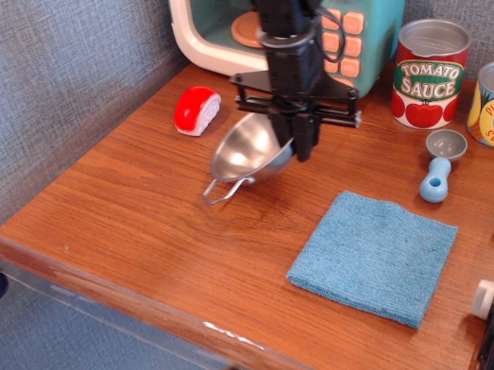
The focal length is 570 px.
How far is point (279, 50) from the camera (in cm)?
39.3
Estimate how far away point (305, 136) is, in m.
0.449
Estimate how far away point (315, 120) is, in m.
0.442
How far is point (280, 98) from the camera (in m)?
0.443
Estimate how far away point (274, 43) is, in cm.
39.1
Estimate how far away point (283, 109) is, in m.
0.445
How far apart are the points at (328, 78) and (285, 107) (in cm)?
3.9
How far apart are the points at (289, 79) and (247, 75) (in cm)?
4.6
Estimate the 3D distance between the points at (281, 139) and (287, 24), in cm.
10.1
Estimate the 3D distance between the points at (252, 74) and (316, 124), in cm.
6.4
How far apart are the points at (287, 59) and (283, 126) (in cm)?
5.9
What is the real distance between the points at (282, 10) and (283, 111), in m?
0.084
